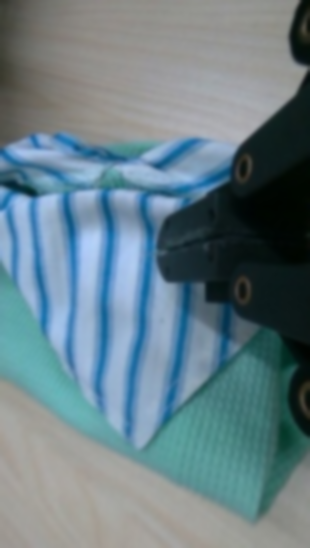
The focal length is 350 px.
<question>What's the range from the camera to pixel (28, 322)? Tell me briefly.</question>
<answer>Looks like 16.6cm.</answer>
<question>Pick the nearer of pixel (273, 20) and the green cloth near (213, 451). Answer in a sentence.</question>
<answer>It's the green cloth near (213, 451).</answer>
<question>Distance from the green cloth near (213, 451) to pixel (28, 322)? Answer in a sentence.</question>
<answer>They're about 10.0cm apart.</answer>
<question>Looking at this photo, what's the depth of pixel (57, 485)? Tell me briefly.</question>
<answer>About 16.9cm.</answer>
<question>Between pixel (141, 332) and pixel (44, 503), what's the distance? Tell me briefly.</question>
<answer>Approximately 11.6cm.</answer>
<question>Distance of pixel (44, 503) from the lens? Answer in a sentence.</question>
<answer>It's 17.1cm away.</answer>
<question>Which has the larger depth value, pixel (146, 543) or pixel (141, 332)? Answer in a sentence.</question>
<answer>It would be pixel (146, 543).</answer>
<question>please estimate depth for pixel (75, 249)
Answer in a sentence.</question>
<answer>Its depth is about 13.9cm.</answer>
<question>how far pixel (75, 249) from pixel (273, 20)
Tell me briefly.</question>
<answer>Estimated: 12.9cm.</answer>
